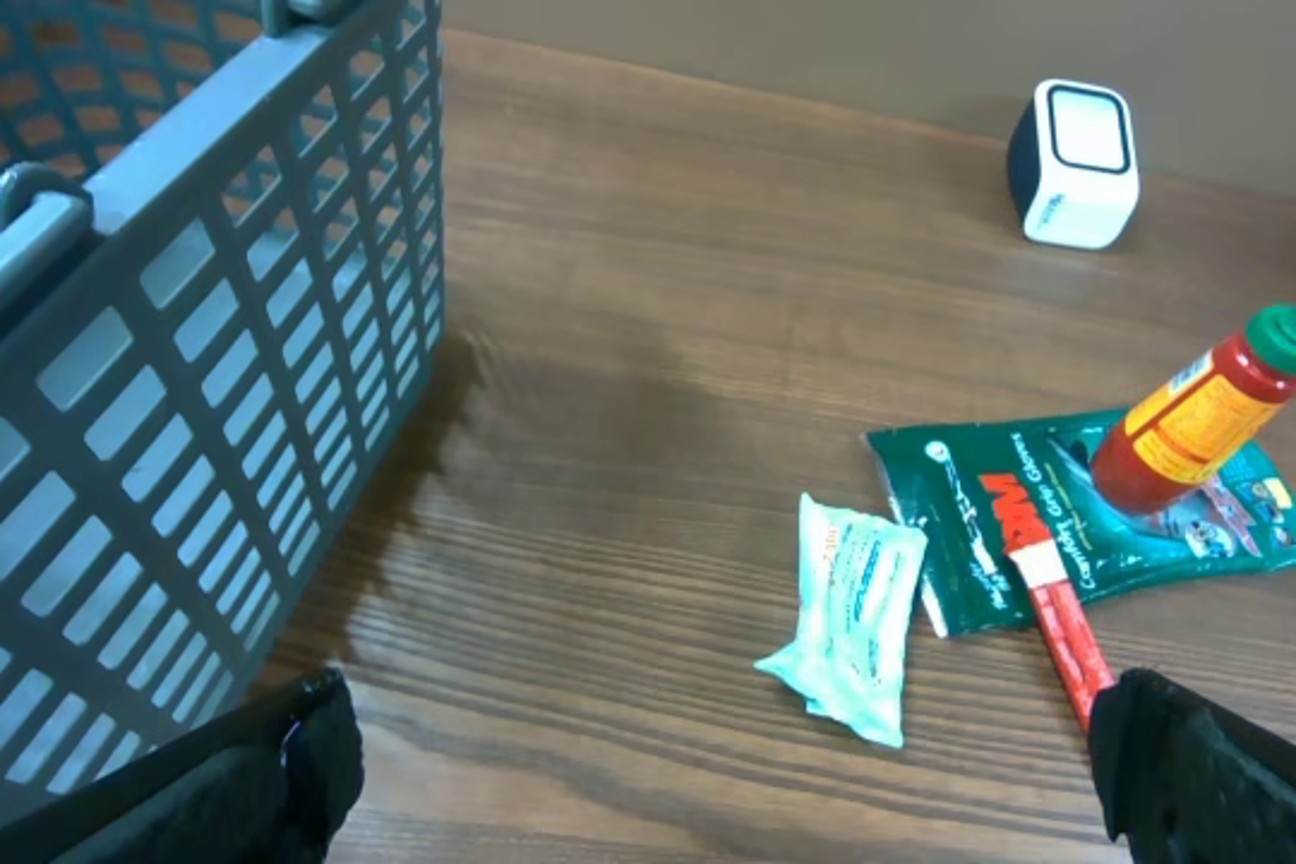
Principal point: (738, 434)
Q1. What is the position of the green pouch in cm, measured from the camera along the axes x right, y up, z backward?
A1. (32.8, -6.2, -50.6)

Q2. What is the 3D position of the yellow label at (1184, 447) relative to the camera, given as x, y, z in cm with axes x right, y up, z backward?
A2. (25.2, -0.8, -43.7)

